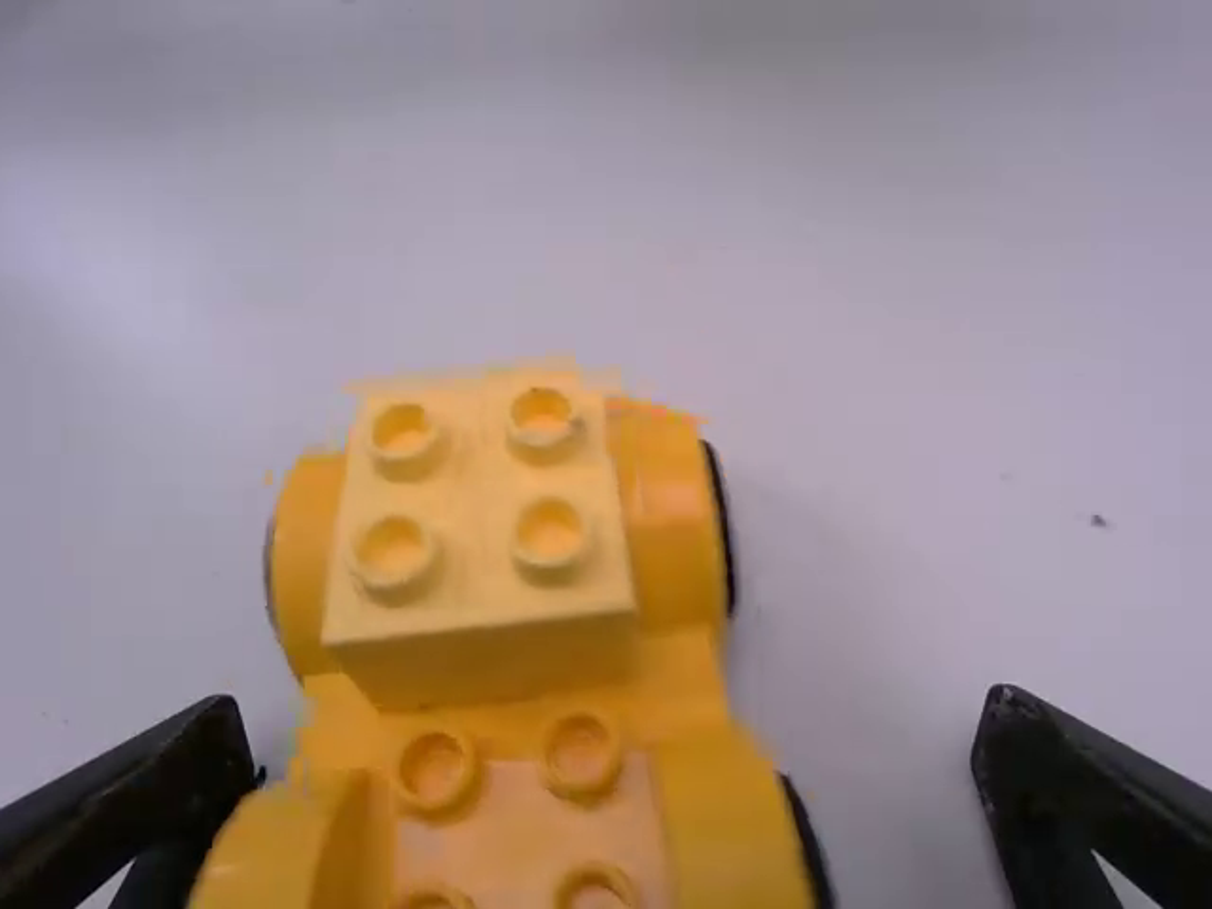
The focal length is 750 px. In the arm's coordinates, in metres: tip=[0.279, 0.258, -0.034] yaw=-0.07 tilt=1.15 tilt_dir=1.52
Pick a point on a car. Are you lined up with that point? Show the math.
Car: pixel (663, 654)
Going straight down, the gripper lands at: (613, 735)
Error right in the image ~ 0.007 m
Error up in the image ~ 0.004 m
Image right, in the arm's axes = (cos(yaw), sin(yaw)) = (cos(-0.07), sin(-0.07)) = (0.998, -0.070)
Image up, in the arm's axes = (-sin(yaw), cos(yaw)) = (0.070, 0.998)
Move = error right * image right + error up * image up = 0.007 * (0.998, -0.070) + 0.004 * (0.070, 0.998) = (0.007, 0.004) m
Target = tip + move = (0.279, 0.258) + (0.007, 0.004) = (0.286, 0.262) m
Length of the move = sqrt(0.007**2 + 0.004**2) = 0.008 m
Lined up (within 0.02 m)? 0.008 < 0.02, so yes
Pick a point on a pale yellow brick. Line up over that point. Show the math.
Pale yellow brick: pixel (497, 508)
Going straight down, the gripper lands at: (613, 735)
Error right in the image ~ -0.011 m
Error up in the image ~ 0.014 m
Image right, in the arm's axes = (cos(yaw), sin(yaw)) = (cos(-0.07), sin(-0.07)) = (0.998, -0.070)
Image up, in the arm's axes = (-sin(yaw), cos(yaw)) = (0.070, 0.998)
Move = error right * image right + error up * image up = -0.011 * (0.998, -0.070) + 0.014 * (0.070, 0.998) = (-0.010, 0.015) m
Target = tip + move = (0.279, 0.258) + (-0.010, 0.015) = (0.269, 0.273) m
Length of the move = sqrt((-0.010)**2 + 0.015**2) = 0.018 m
Lined up before moving (within 0.02 m)? 0.018 < 0.02, so yes
